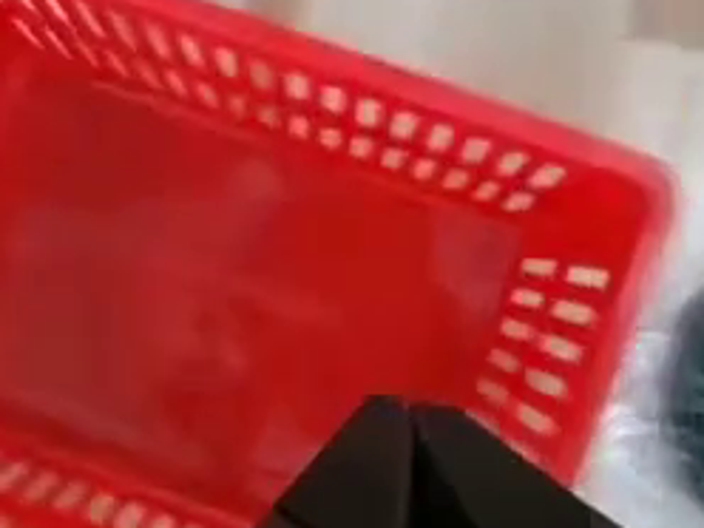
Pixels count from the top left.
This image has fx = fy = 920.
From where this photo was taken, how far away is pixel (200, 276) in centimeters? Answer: 21.4
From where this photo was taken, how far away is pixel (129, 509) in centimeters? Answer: 20.5
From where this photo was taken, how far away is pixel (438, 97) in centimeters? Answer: 15.2
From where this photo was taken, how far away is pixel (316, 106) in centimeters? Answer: 17.7
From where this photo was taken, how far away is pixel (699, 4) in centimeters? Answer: 21.2
